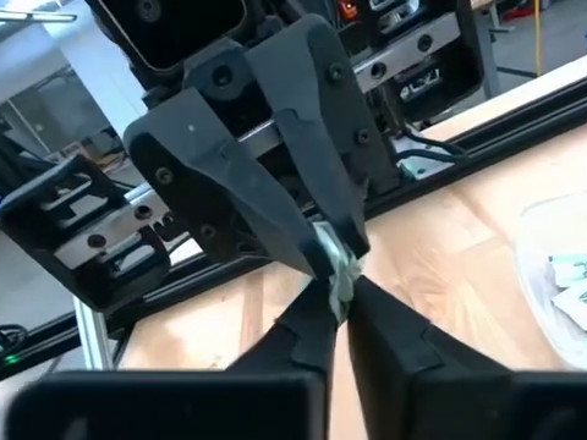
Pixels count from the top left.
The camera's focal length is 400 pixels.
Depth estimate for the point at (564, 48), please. 260.6 cm.
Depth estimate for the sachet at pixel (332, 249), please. 8.5 cm.
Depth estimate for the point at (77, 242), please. 14.7 cm.
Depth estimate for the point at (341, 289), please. 9.0 cm.
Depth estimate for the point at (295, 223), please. 8.8 cm.
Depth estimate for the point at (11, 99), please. 440.4 cm.
